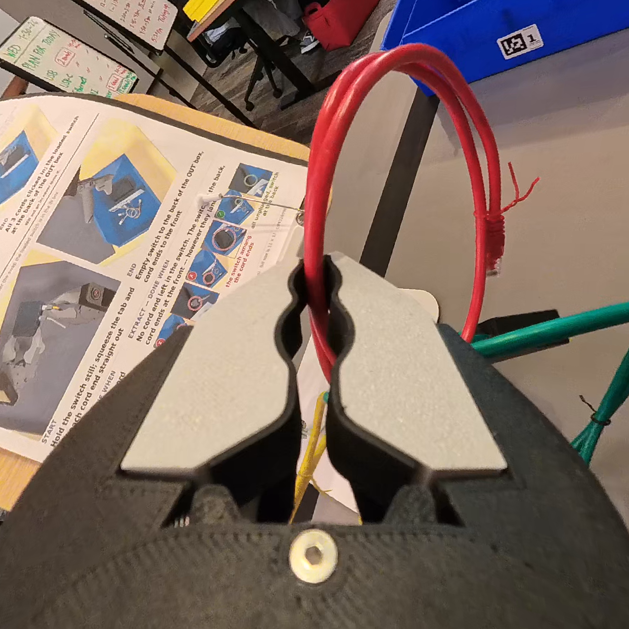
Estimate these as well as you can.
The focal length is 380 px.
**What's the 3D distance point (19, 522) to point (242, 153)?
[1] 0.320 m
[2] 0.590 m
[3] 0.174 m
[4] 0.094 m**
[1] 0.320 m

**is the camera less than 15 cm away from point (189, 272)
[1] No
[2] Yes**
[1] No

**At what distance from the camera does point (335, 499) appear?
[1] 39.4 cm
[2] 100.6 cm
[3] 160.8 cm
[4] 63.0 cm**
[1] 39.4 cm

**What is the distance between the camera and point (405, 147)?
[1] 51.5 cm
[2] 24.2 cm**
[1] 51.5 cm

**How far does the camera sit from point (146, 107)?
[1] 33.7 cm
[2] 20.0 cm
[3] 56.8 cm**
[1] 33.7 cm

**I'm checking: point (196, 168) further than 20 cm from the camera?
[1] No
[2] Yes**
[2] Yes

